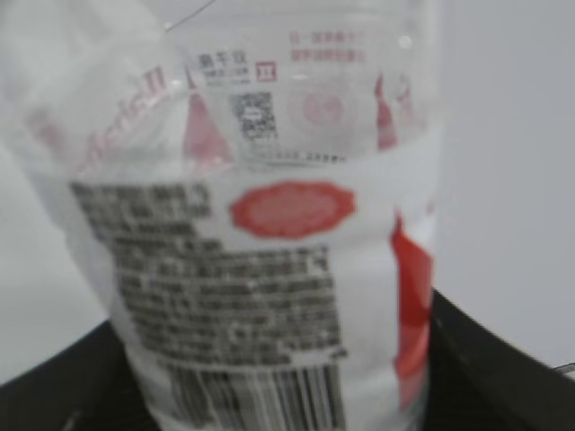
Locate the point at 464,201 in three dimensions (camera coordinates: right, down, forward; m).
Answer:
(0.107, 0.001, 0.271)

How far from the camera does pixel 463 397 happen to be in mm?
67

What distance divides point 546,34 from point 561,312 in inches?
6.30

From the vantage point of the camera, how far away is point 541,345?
0.245 m

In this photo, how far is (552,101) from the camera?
256mm

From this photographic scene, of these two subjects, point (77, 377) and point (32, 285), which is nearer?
point (77, 377)

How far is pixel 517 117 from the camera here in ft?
0.862

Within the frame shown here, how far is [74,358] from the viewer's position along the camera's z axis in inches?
3.01

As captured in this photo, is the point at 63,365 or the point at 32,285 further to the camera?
the point at 32,285

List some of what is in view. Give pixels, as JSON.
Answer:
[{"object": "red-and-white label", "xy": [269, 269]}]

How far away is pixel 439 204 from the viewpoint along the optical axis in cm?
27.6

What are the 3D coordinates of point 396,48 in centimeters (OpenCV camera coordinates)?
(7.2, -10.1, 29.9)

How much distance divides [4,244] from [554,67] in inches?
13.52

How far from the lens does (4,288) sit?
259mm

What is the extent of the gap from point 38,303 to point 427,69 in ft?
0.943

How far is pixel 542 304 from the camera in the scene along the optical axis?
246 millimetres

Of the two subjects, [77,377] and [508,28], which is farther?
[508,28]
